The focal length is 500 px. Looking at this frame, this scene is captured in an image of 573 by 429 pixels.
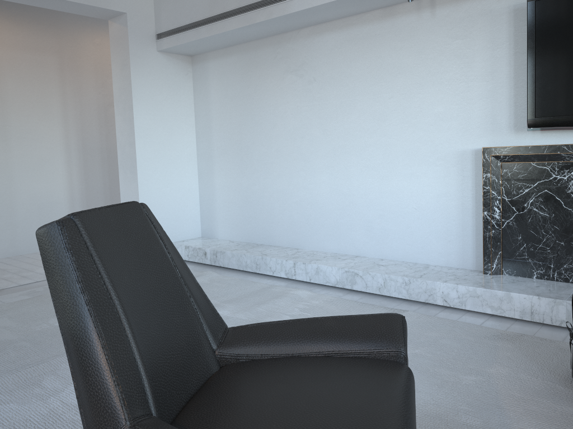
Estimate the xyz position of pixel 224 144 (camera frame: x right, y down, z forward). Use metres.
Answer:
(-0.57, -0.45, 4.52)

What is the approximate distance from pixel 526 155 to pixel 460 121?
0.46 m

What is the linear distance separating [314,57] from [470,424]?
282 centimetres

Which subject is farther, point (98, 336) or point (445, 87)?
point (445, 87)

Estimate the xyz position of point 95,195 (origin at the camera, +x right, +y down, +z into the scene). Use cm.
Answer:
(-219, 1, 571)

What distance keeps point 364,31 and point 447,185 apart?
1.23 m

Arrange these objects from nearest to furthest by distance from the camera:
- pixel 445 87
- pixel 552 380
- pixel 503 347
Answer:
pixel 552 380 → pixel 503 347 → pixel 445 87

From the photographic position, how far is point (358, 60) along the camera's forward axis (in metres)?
3.52

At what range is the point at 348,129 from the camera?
363cm

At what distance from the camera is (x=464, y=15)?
3015 millimetres

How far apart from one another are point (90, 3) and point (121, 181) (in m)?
1.51

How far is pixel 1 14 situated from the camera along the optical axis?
4918mm

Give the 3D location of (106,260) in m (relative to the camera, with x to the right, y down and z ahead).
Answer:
(-0.40, 0.15, 1.10)

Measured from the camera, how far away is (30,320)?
295 cm

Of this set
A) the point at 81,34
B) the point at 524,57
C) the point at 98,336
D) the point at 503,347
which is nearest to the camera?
the point at 98,336

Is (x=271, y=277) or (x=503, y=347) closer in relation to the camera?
(x=503, y=347)

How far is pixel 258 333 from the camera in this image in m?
1.43

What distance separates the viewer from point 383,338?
4.49 ft

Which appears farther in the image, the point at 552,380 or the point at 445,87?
the point at 445,87

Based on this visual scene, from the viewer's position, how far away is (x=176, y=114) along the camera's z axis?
4.60m

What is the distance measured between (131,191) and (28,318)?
5.32ft

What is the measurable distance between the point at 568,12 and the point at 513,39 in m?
0.33

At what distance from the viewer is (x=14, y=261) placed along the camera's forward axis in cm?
477
